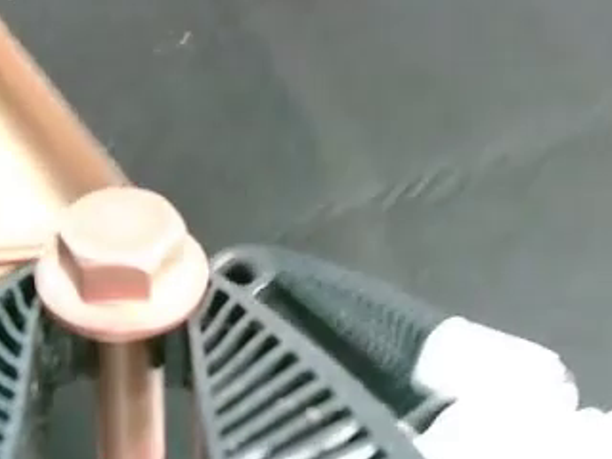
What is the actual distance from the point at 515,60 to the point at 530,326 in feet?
0.660

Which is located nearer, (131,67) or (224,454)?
(224,454)

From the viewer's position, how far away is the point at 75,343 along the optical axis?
0.115m

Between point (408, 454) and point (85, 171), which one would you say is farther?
point (85, 171)

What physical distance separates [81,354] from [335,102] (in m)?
0.419

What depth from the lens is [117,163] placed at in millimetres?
458

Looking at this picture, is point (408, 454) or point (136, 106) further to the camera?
point (136, 106)

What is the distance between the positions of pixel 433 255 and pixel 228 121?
13.6 centimetres

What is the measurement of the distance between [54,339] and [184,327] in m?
0.019

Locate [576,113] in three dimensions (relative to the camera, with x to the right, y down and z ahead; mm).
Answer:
(171, -74, 567)

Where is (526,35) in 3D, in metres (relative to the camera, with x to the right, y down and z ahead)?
(0.149, -0.132, 0.599)

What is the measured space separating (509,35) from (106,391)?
52.6cm

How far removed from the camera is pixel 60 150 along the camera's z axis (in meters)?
0.440

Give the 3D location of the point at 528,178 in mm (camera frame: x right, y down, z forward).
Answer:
(130, -30, 524)

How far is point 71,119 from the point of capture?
1.409ft

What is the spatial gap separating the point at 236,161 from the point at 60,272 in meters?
0.366

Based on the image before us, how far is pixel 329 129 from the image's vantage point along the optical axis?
50.8 cm

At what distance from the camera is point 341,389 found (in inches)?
3.86

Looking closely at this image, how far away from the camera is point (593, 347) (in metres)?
0.467

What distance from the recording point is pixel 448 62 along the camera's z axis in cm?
56.5

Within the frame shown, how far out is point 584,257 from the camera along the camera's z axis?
1.642 feet
